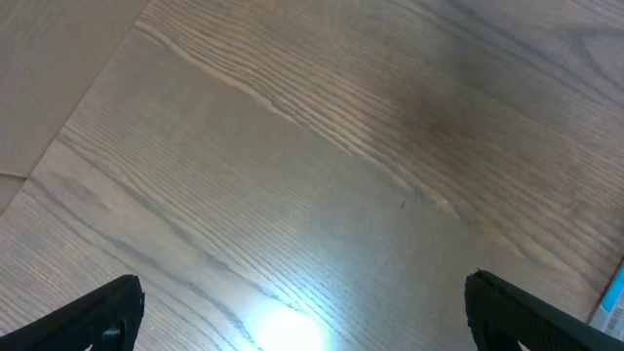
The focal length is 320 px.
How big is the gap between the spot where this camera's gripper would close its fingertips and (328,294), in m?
0.284

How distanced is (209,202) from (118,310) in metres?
0.321

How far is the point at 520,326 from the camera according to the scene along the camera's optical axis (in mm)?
71

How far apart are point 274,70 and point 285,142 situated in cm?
9.8

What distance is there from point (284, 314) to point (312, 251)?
7.9 centimetres

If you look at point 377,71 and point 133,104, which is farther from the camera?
point 133,104

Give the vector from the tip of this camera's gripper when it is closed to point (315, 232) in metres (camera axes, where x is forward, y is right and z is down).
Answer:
(0.277, 0.003, 0.033)

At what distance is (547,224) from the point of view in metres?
0.339

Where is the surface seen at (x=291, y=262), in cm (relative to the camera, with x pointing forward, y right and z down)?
(37.1, -2.7, 10.1)

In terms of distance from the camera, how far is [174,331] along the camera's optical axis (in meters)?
0.377

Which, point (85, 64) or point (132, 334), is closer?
point (132, 334)

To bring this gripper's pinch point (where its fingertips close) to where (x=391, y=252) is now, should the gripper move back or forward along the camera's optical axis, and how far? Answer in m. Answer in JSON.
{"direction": "forward", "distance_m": 0.262}

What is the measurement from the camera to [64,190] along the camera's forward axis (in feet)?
1.397

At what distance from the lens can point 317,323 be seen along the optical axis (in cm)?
35.7

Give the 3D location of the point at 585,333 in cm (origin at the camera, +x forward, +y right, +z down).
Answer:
(5.9, 5.1, 2.9)

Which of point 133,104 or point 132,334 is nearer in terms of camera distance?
point 132,334

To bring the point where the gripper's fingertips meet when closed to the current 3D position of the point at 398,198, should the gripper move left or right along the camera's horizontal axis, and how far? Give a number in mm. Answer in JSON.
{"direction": "right", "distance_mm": 98}

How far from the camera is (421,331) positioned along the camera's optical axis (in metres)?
0.341

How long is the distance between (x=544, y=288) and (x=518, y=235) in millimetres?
59

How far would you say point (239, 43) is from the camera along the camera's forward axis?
1.390 ft

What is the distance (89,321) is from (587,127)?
459mm

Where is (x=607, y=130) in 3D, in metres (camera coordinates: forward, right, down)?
(0.345, 0.324, -0.051)

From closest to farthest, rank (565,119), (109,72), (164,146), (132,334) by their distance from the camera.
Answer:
1. (132,334)
2. (565,119)
3. (164,146)
4. (109,72)

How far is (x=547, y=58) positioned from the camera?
1.199ft

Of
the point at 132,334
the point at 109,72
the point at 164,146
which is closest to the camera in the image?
the point at 132,334

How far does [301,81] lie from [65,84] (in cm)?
31.6

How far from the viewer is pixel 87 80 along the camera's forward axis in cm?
44.0
